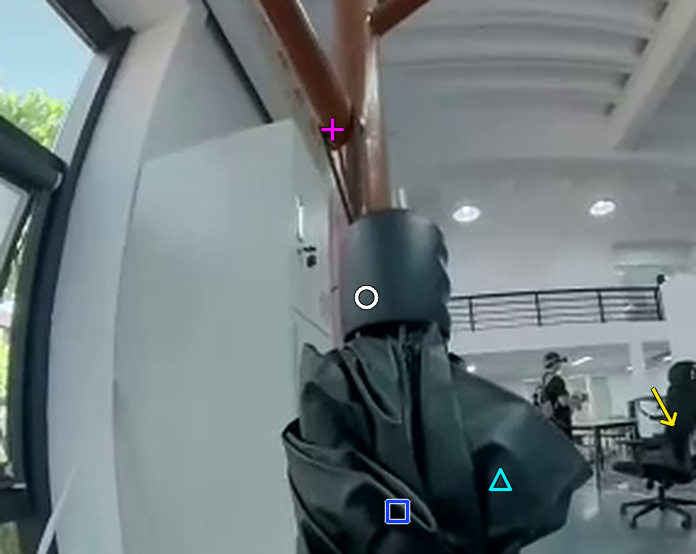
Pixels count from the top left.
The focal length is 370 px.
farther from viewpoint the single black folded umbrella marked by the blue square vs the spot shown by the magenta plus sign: The spot shown by the magenta plus sign
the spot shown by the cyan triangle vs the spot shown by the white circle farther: The spot shown by the white circle
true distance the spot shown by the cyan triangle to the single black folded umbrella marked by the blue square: 2.7cm
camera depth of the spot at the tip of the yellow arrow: 172.9cm
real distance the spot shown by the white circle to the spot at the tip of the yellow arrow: 279.9cm
